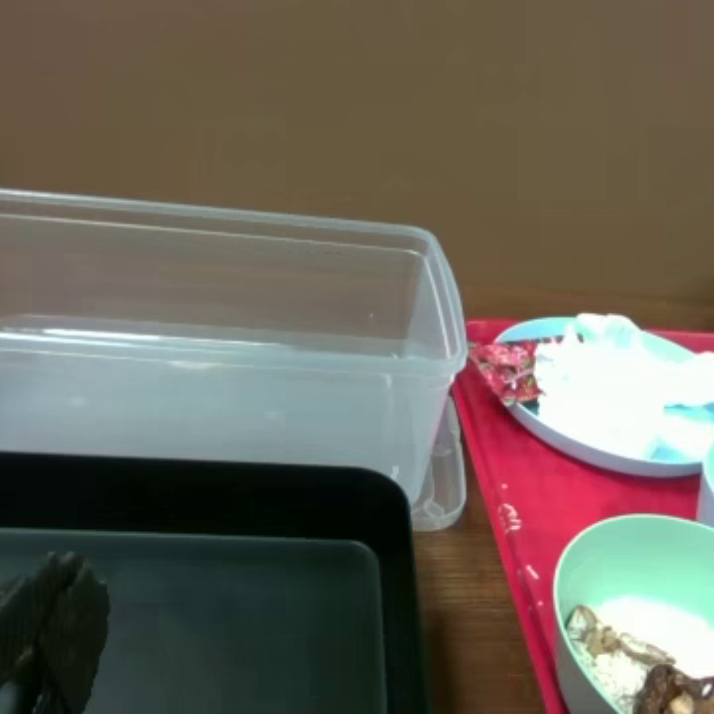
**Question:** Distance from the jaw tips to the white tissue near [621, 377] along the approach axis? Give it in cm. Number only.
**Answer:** 34.8

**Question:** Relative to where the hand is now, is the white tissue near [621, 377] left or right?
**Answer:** right

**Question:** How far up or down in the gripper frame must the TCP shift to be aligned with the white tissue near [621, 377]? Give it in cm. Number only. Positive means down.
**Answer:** 14.8

